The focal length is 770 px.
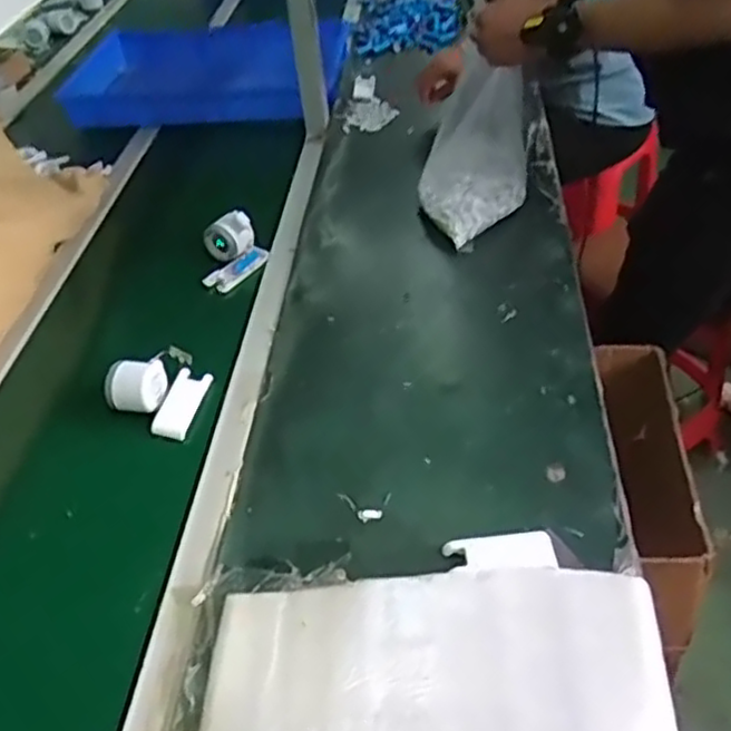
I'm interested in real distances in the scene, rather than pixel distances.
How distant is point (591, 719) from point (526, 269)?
2.055ft

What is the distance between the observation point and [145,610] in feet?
2.385

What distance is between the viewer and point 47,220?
1133 millimetres

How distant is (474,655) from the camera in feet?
2.116

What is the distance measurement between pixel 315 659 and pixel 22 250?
71.8 centimetres

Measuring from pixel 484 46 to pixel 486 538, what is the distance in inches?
26.00

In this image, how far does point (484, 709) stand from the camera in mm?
619

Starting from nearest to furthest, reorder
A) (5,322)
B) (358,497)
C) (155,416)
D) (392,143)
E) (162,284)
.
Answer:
(358,497) < (155,416) < (5,322) < (162,284) < (392,143)

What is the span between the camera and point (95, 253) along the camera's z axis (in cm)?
120.6

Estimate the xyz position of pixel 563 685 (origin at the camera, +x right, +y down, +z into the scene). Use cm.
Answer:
(16.3, 26.5, 63.4)

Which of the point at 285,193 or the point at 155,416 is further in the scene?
the point at 285,193

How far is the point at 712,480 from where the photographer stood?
1.709 meters

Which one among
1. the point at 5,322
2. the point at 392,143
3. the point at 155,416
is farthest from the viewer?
the point at 392,143

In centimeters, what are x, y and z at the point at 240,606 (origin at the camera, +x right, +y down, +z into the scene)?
(-11.5, 22.1, 70.4)

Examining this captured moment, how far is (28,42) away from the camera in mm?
1803

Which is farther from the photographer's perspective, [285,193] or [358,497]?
[285,193]

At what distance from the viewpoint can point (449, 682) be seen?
0.633 metres

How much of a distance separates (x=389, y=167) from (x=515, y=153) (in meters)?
0.289

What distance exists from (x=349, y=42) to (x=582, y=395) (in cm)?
113.1

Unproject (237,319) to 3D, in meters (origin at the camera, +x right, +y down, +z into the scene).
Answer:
(-0.170, -0.062, 1.023)

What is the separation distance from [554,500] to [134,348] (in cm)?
56.7

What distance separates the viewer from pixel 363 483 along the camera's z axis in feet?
2.679

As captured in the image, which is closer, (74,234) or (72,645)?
(72,645)
